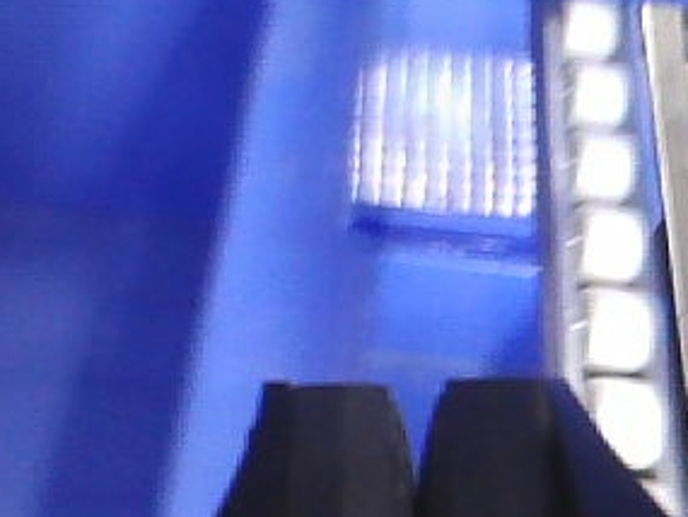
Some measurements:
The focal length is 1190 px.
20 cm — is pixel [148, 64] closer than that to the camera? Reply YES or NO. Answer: NO
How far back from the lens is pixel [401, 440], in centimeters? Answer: approximately 11.3 cm
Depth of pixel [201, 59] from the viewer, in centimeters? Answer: approximately 31.8 cm
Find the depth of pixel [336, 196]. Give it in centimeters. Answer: approximately 20.5 cm
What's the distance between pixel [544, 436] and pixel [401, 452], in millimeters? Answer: approximately 13 mm
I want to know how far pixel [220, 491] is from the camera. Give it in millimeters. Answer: approximately 215 mm
